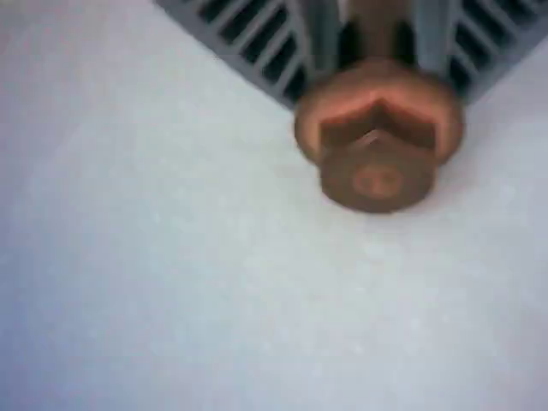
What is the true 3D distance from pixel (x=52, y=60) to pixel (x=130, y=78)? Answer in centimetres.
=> 2.0 cm
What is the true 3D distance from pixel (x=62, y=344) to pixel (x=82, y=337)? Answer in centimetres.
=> 0.8 cm
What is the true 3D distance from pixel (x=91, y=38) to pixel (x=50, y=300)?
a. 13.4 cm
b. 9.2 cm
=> b
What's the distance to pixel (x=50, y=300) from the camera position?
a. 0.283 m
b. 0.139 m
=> b
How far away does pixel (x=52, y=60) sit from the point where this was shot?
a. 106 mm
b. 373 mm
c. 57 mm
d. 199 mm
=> a
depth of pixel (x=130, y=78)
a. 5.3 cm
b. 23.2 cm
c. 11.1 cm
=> c
